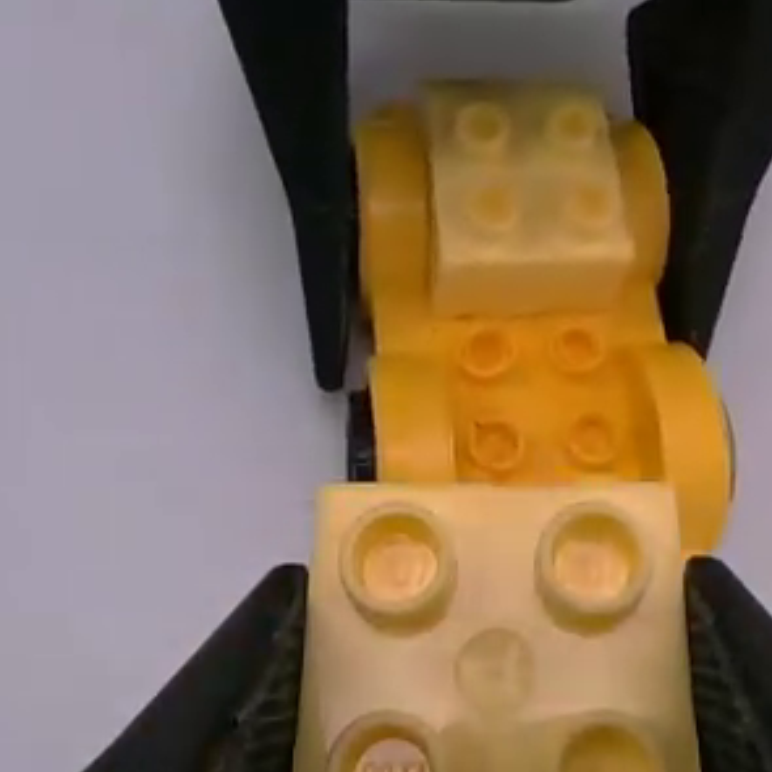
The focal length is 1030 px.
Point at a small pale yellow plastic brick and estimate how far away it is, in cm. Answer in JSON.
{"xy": [495, 686], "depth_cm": 8.3}
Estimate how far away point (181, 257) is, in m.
0.20
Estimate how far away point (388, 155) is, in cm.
17.5
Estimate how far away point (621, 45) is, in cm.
24.3
